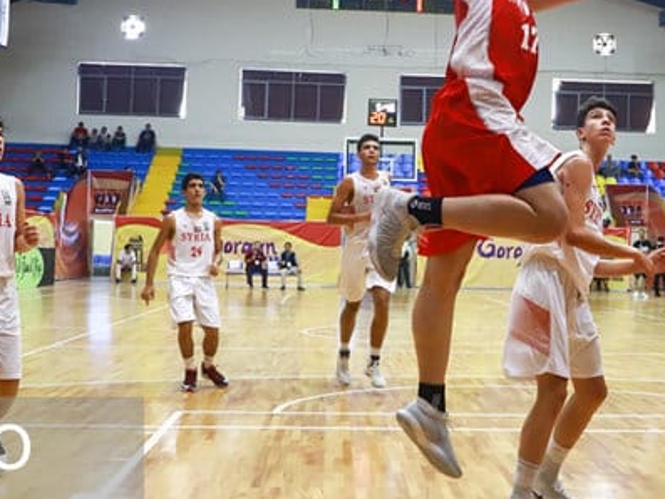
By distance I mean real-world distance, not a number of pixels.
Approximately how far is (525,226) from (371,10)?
99.5 ft

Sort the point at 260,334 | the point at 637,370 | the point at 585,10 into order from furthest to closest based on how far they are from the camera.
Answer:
the point at 585,10, the point at 260,334, the point at 637,370

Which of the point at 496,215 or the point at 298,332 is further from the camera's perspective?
the point at 298,332

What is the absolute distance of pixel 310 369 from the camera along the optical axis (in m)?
10.5

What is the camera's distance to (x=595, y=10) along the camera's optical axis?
3424 centimetres

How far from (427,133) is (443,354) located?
0.78m

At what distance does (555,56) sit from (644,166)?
179 inches

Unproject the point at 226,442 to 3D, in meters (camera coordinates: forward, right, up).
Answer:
(6.61, -0.62, -1.14)

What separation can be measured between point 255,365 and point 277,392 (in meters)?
1.88

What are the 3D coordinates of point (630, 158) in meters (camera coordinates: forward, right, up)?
(33.86, 9.58, 2.93)

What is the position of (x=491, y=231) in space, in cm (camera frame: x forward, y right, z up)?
(356, 53, 6)

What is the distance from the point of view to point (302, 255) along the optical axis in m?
27.3

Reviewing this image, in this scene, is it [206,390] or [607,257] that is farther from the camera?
[206,390]

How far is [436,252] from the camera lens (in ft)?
12.5

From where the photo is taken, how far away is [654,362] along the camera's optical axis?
11696 mm

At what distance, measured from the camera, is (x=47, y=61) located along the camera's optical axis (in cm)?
3476

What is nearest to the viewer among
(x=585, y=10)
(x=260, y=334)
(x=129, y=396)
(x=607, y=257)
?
(x=607, y=257)

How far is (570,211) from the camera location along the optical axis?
3985mm

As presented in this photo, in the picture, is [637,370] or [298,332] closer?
[637,370]

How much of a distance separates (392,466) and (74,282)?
76.8ft

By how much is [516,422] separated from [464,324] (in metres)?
9.14

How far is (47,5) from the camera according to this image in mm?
34620

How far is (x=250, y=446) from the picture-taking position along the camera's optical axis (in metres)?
6.52
